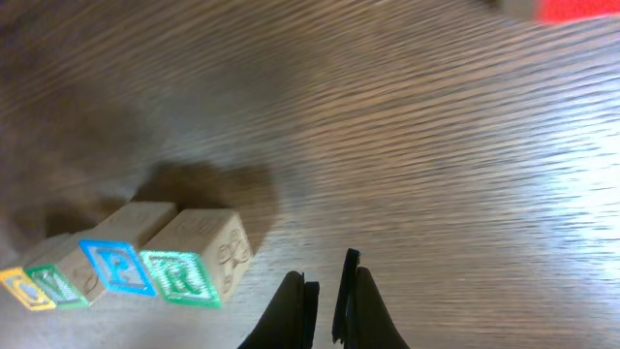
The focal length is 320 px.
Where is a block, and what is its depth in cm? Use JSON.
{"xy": [197, 256], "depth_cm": 11.7}
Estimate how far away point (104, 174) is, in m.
0.156
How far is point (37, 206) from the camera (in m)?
0.185
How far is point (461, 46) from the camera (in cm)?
8.9
